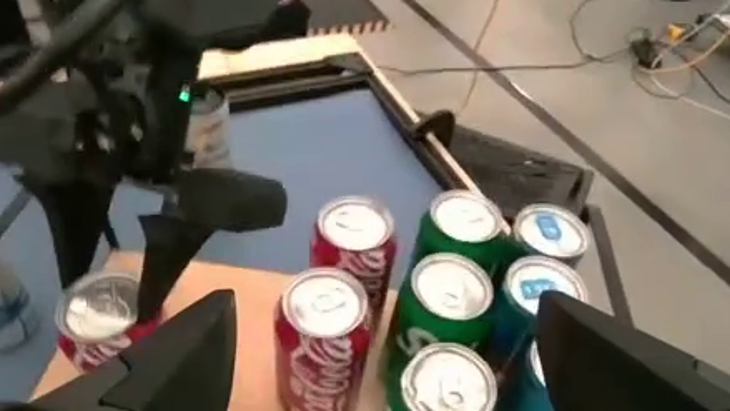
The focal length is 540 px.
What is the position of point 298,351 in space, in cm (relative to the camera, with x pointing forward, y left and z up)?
(33.1, 4.1, -9.1)

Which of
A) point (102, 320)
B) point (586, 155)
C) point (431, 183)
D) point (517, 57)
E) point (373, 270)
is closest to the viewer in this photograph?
point (102, 320)

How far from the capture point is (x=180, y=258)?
306mm

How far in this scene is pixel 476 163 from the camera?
1146 mm

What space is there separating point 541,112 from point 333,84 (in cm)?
180.6

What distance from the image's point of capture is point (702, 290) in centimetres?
169.8

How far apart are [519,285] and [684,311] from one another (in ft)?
5.12

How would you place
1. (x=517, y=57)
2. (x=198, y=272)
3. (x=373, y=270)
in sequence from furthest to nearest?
1. (x=517, y=57)
2. (x=198, y=272)
3. (x=373, y=270)

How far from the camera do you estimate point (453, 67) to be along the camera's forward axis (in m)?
2.66

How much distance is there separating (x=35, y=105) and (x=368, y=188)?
0.45 metres

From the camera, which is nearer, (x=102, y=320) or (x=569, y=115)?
(x=102, y=320)

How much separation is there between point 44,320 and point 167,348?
0.51 metres

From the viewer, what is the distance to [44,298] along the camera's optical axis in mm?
506

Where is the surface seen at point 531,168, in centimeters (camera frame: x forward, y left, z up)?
(114.7, -34.7, 7.6)

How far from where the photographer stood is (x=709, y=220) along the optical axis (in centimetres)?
195.9

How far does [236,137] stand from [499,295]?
0.47 meters

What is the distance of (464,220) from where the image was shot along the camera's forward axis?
0.40m

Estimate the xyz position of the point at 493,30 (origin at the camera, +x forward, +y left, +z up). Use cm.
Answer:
(297.9, -68.9, 94.3)

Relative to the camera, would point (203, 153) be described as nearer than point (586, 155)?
Yes

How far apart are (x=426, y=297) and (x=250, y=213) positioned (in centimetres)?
12.8

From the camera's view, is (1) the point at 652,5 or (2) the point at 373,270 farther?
(1) the point at 652,5

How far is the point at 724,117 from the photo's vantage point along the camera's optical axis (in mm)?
2490

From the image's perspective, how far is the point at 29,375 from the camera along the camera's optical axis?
45.0 cm
